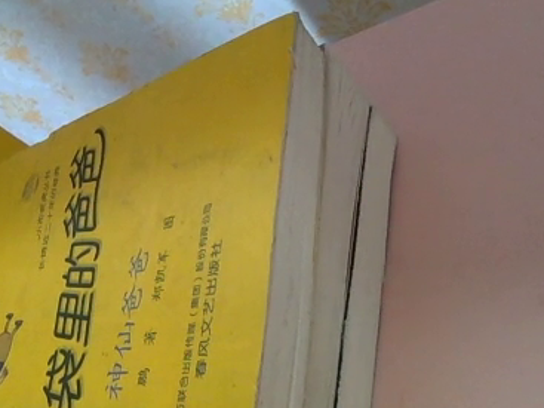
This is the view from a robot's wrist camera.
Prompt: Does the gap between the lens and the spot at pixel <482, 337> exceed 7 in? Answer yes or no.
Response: no

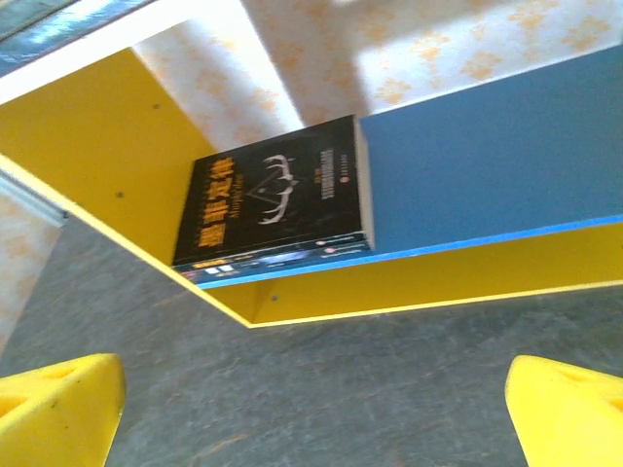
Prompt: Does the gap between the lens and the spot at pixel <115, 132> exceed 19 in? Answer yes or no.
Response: no

